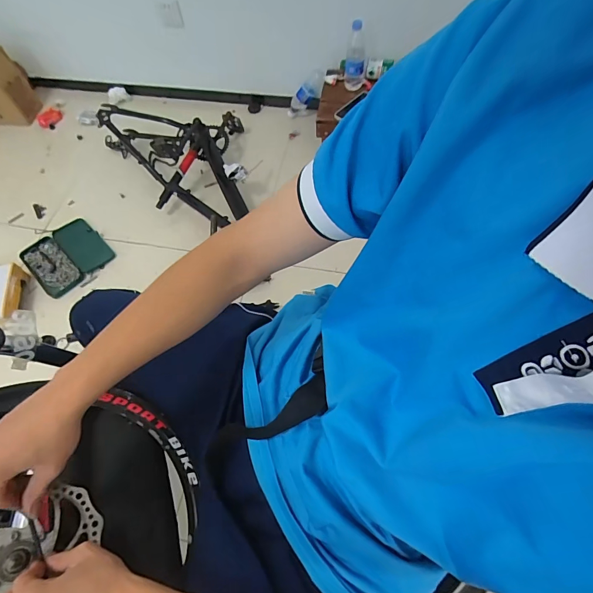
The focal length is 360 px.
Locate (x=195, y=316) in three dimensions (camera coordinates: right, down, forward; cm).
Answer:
(-10.7, 2.1, 37.3)

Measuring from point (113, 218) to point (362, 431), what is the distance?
1292mm

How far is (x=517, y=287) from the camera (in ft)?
0.694

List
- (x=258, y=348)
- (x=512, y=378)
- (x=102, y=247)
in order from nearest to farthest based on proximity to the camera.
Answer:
(x=512, y=378) → (x=258, y=348) → (x=102, y=247)

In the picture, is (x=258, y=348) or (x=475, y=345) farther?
(x=258, y=348)

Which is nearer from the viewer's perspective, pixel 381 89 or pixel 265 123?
pixel 381 89

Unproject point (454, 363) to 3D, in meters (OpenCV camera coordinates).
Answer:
(0.112, 0.048, 0.252)

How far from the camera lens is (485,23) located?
0.194 m

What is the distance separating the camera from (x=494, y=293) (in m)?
0.223

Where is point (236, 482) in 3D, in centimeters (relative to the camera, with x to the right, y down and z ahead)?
(-7.2, 22.3, 42.6)

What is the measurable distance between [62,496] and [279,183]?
4.034ft

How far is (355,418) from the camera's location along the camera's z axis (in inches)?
11.98

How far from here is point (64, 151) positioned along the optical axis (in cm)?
145.4

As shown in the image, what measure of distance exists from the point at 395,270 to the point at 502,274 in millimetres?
77

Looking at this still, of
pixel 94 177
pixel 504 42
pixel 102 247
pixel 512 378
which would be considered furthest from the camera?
pixel 94 177

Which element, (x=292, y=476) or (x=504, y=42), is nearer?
(x=504, y=42)

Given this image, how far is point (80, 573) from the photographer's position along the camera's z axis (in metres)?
0.319

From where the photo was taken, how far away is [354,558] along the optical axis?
342 millimetres

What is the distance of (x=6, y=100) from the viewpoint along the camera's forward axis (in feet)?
4.648

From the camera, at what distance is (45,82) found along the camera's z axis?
1538mm

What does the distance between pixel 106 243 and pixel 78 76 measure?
843 mm

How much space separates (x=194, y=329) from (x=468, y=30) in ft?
1.095

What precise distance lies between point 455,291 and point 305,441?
8.63 inches
